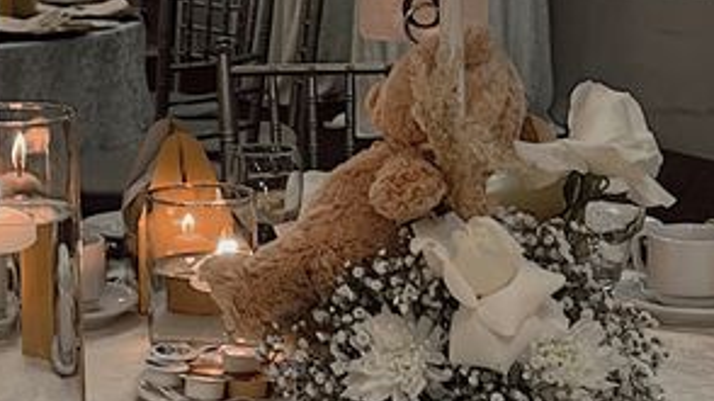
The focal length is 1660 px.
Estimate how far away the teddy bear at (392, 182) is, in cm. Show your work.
Edges: (507, 61), (244, 337)
Physical span ≈ 29.6 cm
Span in the image = √((507 − 244)² + (337 − 61)²) = 381 px
Depth = focal length × physical span ÷ span in the image = 1660 × 29.6 ÷ 381 = 129.0 cm
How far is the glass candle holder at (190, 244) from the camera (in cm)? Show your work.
Edges: (193, 184), (193, 348)
Physical span ≈ 15.8 cm
Span in the image = 348 − 184 = 164 px
Depth = focal length × physical span ÷ span in the image = 1660 × 15.8 ÷ 164 = 159.9 cm
